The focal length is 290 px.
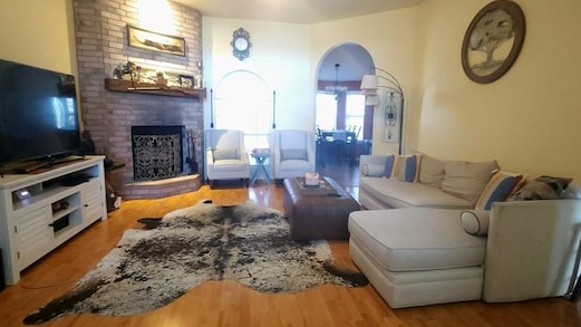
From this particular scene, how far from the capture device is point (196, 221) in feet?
10.8

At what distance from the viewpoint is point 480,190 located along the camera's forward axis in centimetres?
267

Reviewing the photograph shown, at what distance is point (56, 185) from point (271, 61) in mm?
3713

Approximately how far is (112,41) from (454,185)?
4543 mm

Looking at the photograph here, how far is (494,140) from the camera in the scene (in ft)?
9.48

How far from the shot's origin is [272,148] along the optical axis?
496cm

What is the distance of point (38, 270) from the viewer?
2.30 meters

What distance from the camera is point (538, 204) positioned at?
1.79 metres

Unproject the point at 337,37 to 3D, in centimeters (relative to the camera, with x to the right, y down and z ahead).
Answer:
(82, -219, 501)

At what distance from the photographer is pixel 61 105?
2.92 metres

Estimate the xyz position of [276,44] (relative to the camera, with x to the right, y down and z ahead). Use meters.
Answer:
(-0.25, -2.15, 5.22)

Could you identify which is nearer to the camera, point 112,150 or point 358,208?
point 358,208

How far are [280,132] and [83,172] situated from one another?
112 inches

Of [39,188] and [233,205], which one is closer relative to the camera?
[39,188]

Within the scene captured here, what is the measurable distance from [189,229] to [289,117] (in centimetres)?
307

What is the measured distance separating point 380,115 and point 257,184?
2377 millimetres

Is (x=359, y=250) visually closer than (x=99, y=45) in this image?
Yes

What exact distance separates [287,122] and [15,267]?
4174 millimetres

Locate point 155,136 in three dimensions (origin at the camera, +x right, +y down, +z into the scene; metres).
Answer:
(-2.06, -0.41, 4.52)

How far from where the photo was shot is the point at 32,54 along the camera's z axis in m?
3.00

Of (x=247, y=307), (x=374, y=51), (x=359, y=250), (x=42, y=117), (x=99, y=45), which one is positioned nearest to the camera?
(x=247, y=307)

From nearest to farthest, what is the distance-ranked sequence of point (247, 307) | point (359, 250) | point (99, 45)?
point (247, 307) → point (359, 250) → point (99, 45)

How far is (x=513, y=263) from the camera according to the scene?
1.83 m
